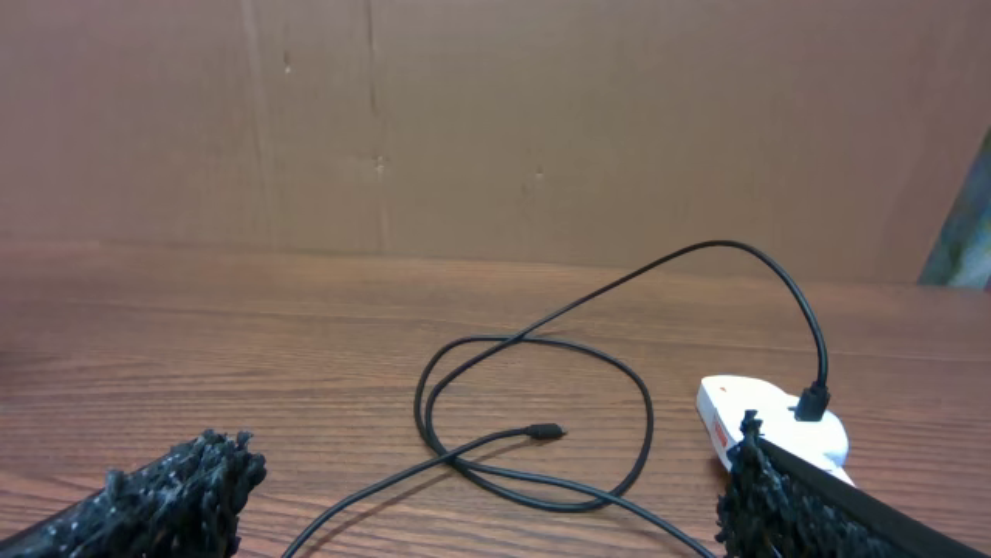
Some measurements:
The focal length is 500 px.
With columns numbered from the left edge, is the column shift that would bring the white adapter to the centre positive or negative? Negative
Suppose another picture is butted against this photo's right edge. Is the white adapter nearer that shared border than the opposite edge? Yes
